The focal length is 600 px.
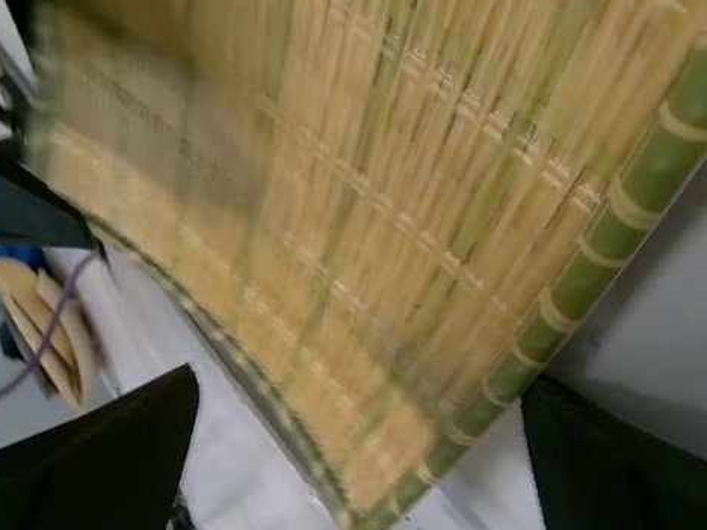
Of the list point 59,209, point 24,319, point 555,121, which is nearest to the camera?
point 555,121

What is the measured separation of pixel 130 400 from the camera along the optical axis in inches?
4.55

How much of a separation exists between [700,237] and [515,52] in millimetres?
45

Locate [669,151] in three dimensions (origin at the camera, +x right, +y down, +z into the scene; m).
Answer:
(0.046, -0.016, 0.084)

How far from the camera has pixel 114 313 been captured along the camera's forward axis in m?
0.654

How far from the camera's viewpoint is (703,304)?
0.099 m

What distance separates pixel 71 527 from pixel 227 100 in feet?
0.481

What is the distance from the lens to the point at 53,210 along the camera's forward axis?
16.1 cm

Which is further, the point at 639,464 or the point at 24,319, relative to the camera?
the point at 24,319

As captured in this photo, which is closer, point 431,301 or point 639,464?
point 639,464

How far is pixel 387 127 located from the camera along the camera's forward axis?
0.470 ft

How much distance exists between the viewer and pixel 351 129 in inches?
6.12

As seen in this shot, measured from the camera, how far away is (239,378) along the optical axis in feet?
1.120

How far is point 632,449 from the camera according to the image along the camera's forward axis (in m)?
0.087

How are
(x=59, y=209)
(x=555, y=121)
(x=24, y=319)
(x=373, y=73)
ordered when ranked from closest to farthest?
1. (x=555, y=121)
2. (x=373, y=73)
3. (x=59, y=209)
4. (x=24, y=319)

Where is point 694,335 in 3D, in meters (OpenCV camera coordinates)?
(0.061, 0.013, 0.103)

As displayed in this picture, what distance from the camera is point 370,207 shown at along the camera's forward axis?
16.0 cm

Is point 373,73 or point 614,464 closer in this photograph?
point 614,464

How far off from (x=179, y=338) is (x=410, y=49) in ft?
1.140

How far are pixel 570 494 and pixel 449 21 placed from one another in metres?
0.092

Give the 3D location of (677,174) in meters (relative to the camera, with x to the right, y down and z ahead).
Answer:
(0.048, -0.013, 0.086)

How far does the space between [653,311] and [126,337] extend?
2.092 feet

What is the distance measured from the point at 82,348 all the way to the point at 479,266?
0.774 m
